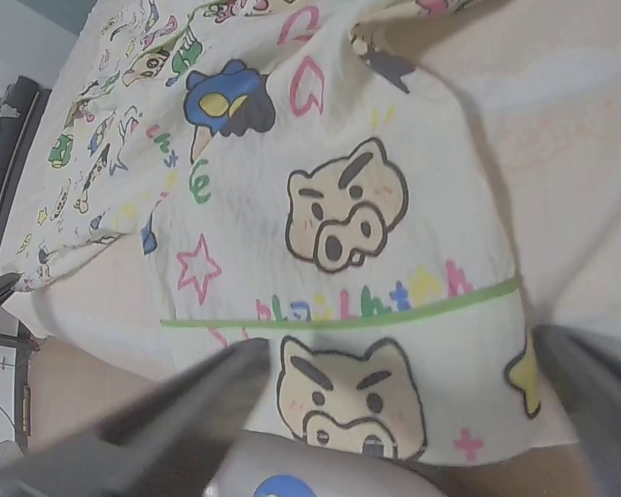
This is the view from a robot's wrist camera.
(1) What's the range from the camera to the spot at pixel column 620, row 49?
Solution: 65 millimeters or so.
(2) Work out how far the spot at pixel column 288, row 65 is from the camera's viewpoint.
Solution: Roughly 130 millimeters from the viewpoint.
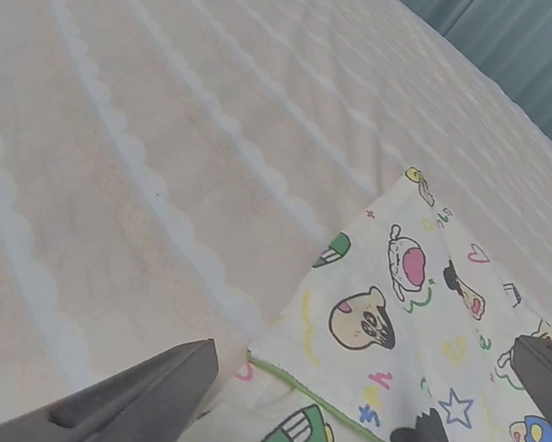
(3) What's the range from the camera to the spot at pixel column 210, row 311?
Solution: 167 millimeters or so.
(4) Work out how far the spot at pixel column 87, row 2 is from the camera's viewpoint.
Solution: Roughly 263 millimeters from the viewpoint.
